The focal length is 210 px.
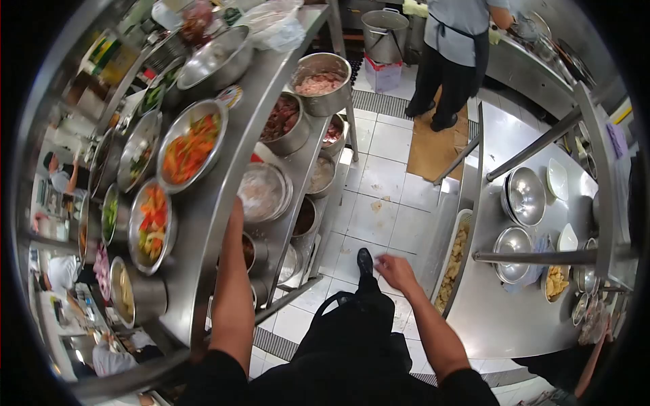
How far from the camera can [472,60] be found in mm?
632

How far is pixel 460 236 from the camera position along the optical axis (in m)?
0.748

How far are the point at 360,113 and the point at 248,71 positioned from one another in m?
1.434

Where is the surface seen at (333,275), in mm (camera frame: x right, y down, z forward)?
(37, 500, 1374)

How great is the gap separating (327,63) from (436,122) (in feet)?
3.599

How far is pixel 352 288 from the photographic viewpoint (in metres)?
1.290

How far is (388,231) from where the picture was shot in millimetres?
1382

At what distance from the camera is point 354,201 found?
1.448 metres

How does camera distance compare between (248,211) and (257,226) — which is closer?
(248,211)

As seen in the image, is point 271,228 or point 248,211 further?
point 271,228

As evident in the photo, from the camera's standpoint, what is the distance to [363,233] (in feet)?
4.617

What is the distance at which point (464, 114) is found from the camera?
145.4 cm

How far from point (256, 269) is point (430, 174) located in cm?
132.7

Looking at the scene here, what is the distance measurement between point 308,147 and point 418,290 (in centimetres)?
51.6

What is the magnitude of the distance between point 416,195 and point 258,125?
1307 millimetres

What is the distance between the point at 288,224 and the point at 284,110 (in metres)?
0.339

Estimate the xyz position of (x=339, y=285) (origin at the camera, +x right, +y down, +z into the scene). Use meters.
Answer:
(0.073, 0.567, 1.351)

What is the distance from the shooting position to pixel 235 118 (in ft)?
1.012

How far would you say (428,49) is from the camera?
2.629 feet

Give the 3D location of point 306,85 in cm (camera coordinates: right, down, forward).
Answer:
(-7.3, -40.0, 62.1)
